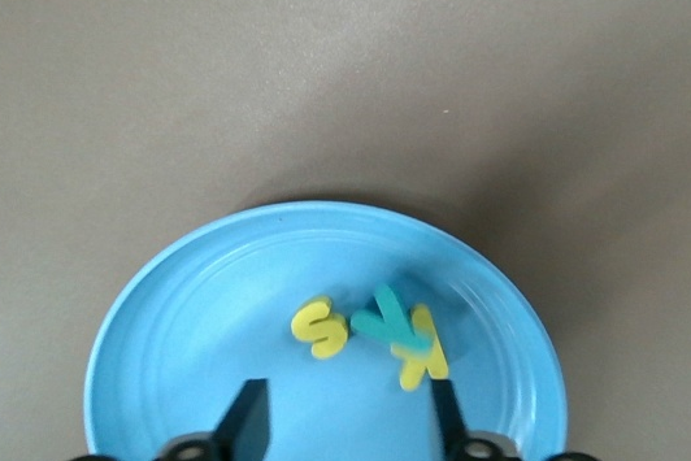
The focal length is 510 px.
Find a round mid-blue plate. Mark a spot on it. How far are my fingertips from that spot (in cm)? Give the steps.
Where the fingertips would meet: pixel (347, 405), depth ≈ 16.4 cm
Round mid-blue plate: pixel (198, 326), depth ≈ 21.6 cm
Forward = object depth − fingertip depth = 21.6 − 16.4 = 5.2 cm
Right of the fingertips ≈ -6.8 cm
Down from the fingertips ≈ -1.4 cm
Distance = √(forward² + right² + down²) = √(5.2² + (-6.8)² + (-1.4)²) = 8.7 cm
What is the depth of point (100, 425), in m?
0.21
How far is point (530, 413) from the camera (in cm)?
21.1
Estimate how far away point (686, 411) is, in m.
0.23
